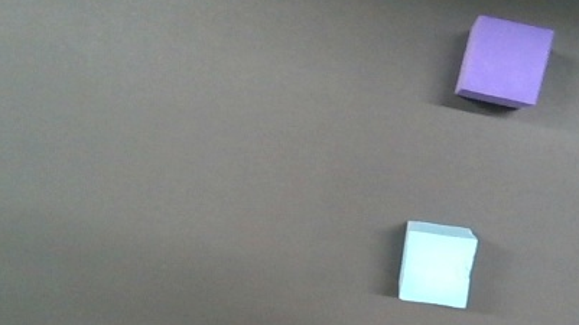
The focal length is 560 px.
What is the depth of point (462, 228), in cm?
52.9
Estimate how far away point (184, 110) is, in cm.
53.9
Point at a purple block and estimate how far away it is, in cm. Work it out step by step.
Pixel: (507, 54)
Edges: (495, 103), (514, 22)
Apparent size = √((514 − 495)² + (103 − 22)²) = 83 px
True size ≈ 6.5 cm
Depth = focal length × true size ÷ apparent size = 560 × 6.5 ÷ 83 = 43.9 cm
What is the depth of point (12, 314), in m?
0.59
